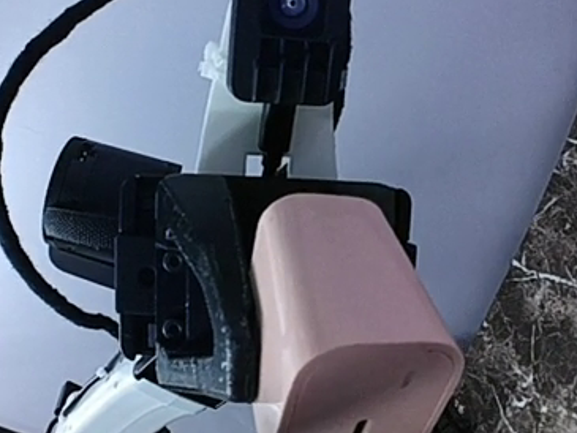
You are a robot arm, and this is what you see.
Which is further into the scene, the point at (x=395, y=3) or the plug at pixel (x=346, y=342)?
the point at (x=395, y=3)
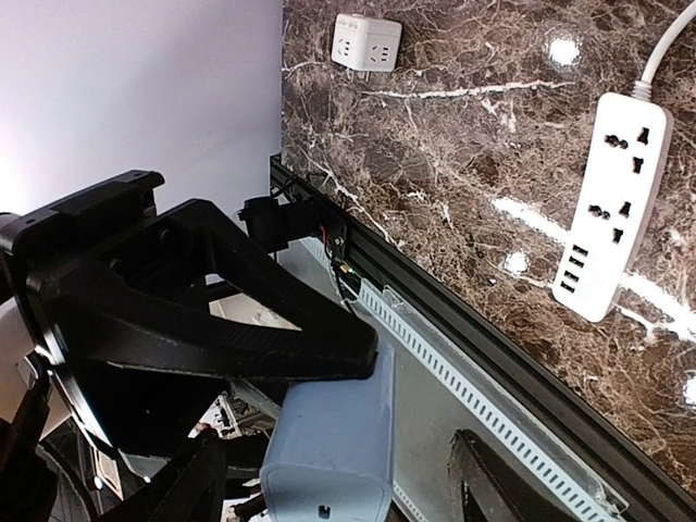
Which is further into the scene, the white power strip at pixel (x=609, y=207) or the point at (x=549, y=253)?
the point at (x=549, y=253)
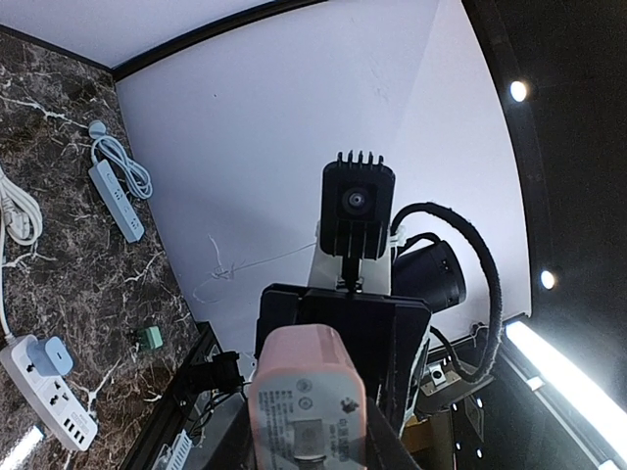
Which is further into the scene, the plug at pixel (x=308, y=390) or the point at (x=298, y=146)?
the point at (x=298, y=146)
